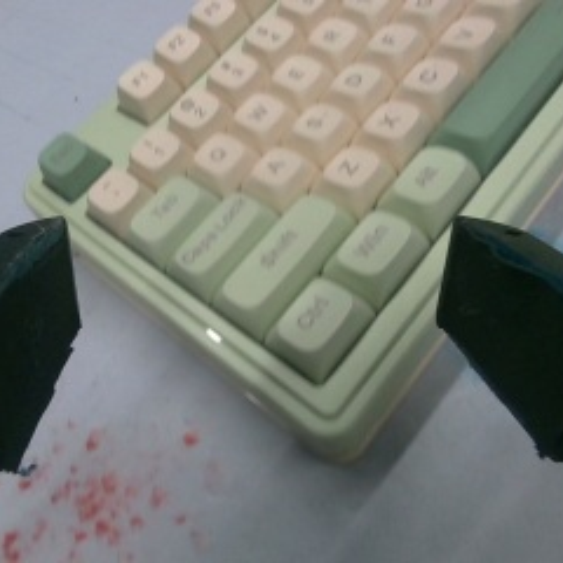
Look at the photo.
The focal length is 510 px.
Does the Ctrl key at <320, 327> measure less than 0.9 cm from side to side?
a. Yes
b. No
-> b. No
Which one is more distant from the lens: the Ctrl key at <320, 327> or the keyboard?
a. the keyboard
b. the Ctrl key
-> a. the keyboard
